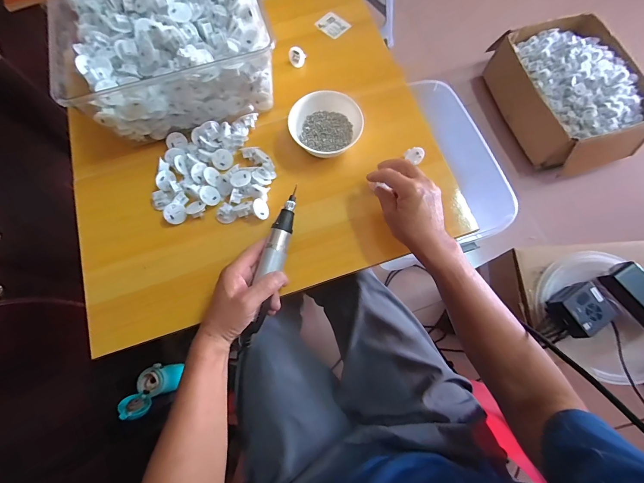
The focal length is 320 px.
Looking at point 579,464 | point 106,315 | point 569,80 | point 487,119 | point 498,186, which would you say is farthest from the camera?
point 487,119

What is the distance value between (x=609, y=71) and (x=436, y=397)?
1.05 metres

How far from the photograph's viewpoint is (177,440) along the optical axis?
0.34 meters

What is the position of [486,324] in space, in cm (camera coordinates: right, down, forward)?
(20.0, 10.1, 39.2)

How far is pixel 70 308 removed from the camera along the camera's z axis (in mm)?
623

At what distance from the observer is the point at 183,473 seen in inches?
13.06

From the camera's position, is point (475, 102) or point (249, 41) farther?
point (475, 102)

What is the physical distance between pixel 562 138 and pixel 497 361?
81.0 cm

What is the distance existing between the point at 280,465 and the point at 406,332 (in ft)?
0.89

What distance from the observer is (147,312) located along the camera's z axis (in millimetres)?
466

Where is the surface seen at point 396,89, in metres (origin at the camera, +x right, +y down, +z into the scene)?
(0.135, -0.273, 0.582)

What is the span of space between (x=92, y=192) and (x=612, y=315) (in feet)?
2.98

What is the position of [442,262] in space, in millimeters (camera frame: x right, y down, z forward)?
(153, 27, 412)

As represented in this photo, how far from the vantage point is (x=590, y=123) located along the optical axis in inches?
35.89

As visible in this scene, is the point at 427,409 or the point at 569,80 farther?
the point at 569,80

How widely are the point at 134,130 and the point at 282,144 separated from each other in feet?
0.78

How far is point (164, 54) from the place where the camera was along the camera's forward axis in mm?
492

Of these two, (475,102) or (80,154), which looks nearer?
(80,154)

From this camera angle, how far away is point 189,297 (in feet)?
1.56

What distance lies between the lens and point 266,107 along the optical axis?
551mm

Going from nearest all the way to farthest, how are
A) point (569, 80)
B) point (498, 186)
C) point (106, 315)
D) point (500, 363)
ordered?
1. point (500, 363)
2. point (106, 315)
3. point (498, 186)
4. point (569, 80)

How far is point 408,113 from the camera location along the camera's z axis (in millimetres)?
567

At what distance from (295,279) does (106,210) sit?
33.0cm
